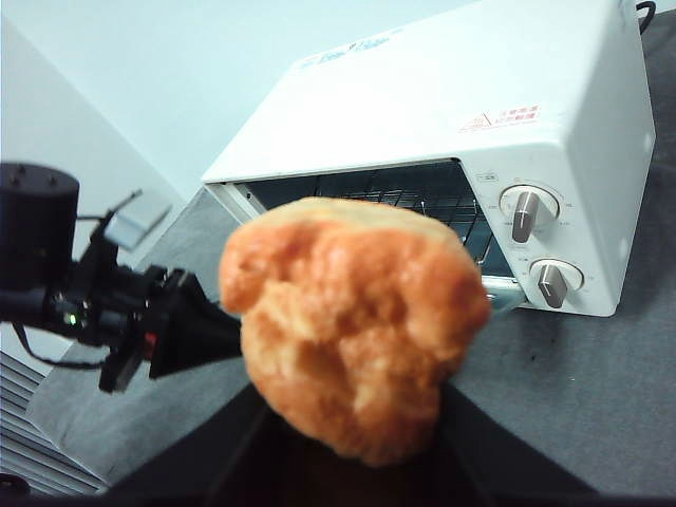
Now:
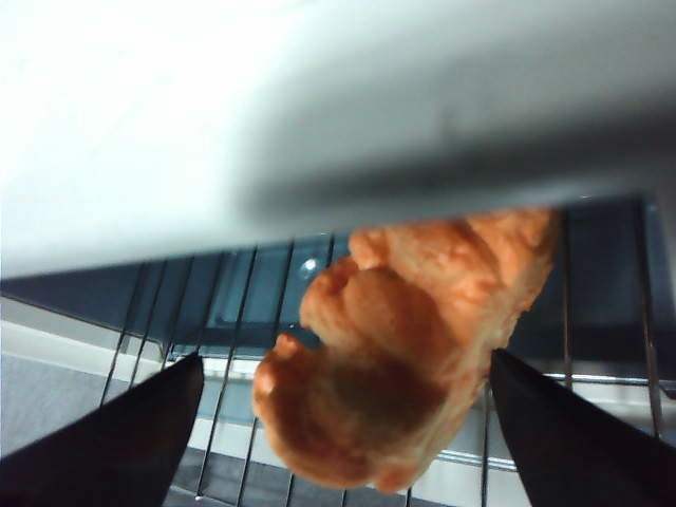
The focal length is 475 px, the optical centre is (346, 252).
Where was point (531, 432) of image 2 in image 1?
on the gripper
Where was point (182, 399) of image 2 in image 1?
on the gripper
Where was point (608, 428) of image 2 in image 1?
on the gripper
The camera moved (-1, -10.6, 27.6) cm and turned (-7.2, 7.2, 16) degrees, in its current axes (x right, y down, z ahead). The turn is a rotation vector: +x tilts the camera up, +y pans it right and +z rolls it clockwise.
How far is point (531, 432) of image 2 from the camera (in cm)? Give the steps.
In image 1: it moves with the camera, so can't triangulate
Depth ≈ 9.9 cm
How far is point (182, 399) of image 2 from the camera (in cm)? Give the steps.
In image 1: it moves with the camera, so can't triangulate
Depth ≈ 10.9 cm
